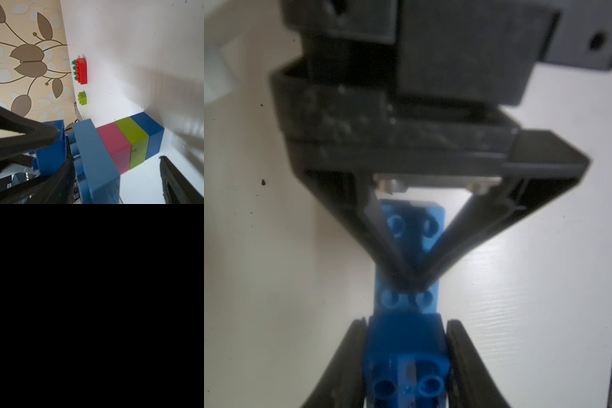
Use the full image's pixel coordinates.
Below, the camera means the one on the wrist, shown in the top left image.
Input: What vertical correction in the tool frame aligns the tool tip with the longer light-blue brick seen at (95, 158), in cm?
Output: up by 2.2
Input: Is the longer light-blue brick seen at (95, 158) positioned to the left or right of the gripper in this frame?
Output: left
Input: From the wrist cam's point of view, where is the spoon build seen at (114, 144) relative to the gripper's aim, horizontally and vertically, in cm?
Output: left by 0.0, up by 2.0
